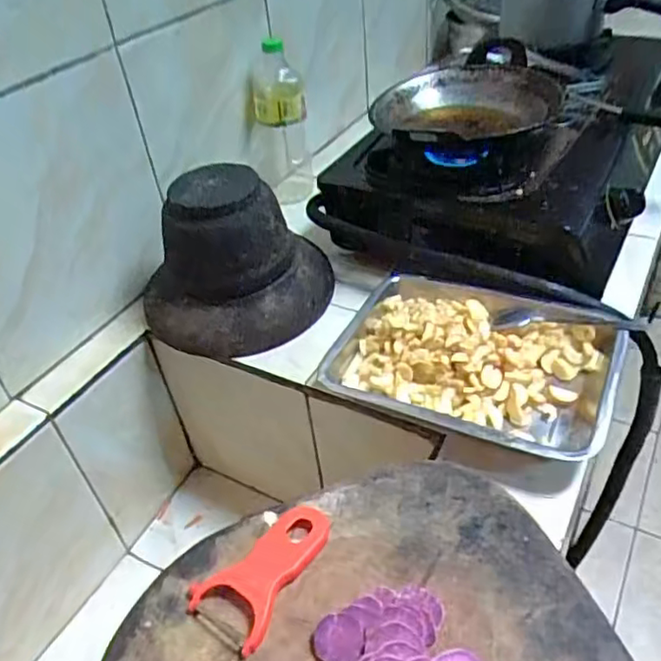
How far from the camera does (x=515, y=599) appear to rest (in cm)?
43.0

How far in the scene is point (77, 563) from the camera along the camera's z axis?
781 millimetres

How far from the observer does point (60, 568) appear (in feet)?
2.494

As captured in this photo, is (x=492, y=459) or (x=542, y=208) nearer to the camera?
(x=492, y=459)

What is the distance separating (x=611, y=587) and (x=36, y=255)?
121.4 cm

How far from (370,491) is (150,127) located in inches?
21.19

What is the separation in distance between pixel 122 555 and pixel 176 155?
0.545 metres

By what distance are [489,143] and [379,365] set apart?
297 mm

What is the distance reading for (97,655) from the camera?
30.07 inches

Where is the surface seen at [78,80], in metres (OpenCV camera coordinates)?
(-0.270, -0.268, 0.663)

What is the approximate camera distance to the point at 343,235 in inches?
32.08

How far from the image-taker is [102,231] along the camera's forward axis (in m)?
0.751

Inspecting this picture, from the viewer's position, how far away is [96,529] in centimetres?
79.4

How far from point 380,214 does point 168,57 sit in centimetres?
32.5

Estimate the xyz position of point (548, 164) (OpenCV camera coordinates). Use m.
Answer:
(0.297, -0.226, 0.841)

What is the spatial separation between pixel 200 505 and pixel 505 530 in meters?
0.552

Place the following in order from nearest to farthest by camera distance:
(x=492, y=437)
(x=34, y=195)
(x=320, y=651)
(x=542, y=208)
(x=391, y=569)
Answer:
(x=320, y=651) → (x=391, y=569) → (x=492, y=437) → (x=34, y=195) → (x=542, y=208)

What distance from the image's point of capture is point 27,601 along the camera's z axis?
72.7 cm

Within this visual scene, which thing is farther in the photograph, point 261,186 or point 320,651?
point 261,186

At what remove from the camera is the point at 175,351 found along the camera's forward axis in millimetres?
758

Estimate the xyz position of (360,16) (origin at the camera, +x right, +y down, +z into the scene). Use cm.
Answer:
(5.9, -62.7, 123.4)

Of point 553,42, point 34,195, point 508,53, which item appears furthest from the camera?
point 553,42

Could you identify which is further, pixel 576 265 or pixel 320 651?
pixel 576 265
